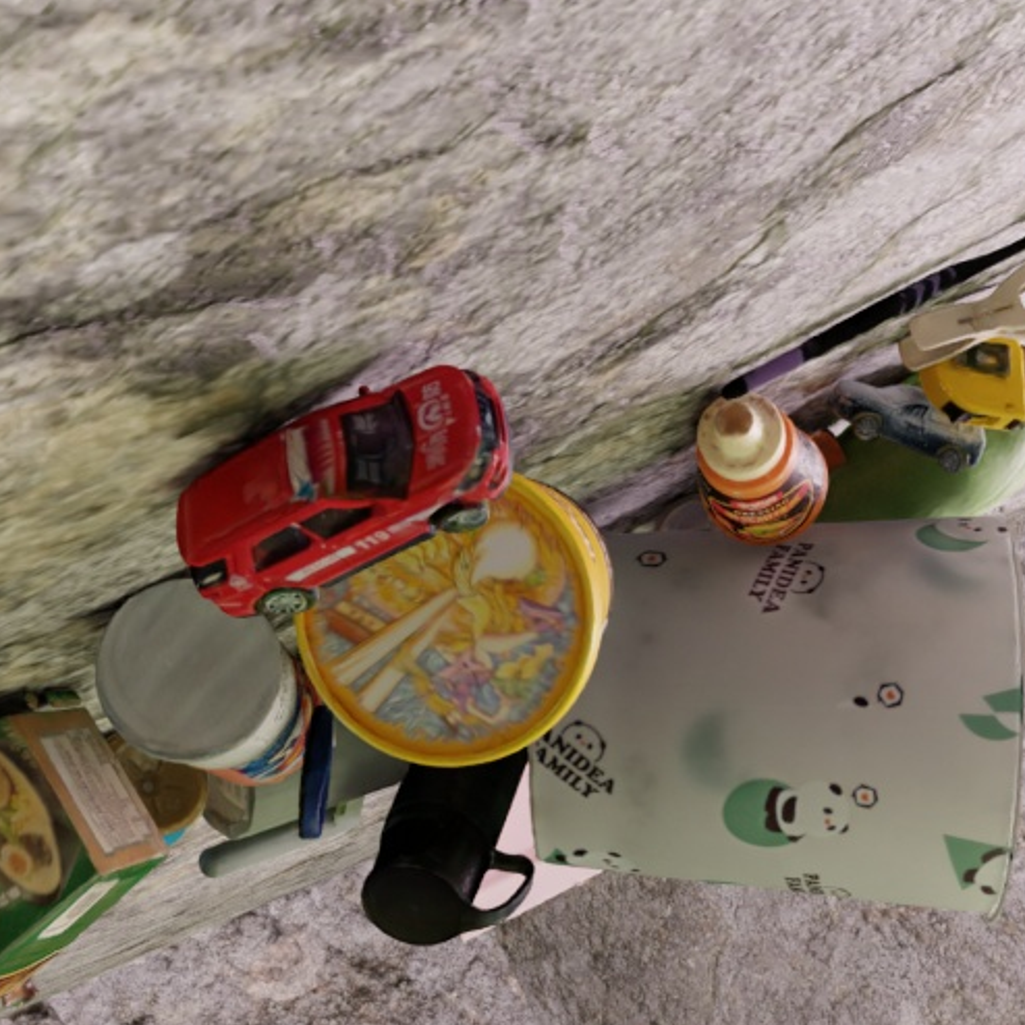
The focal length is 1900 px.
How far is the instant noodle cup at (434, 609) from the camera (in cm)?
77.3
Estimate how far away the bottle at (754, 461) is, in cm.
93.9
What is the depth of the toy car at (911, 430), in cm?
101.6
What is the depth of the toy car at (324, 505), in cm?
61.1
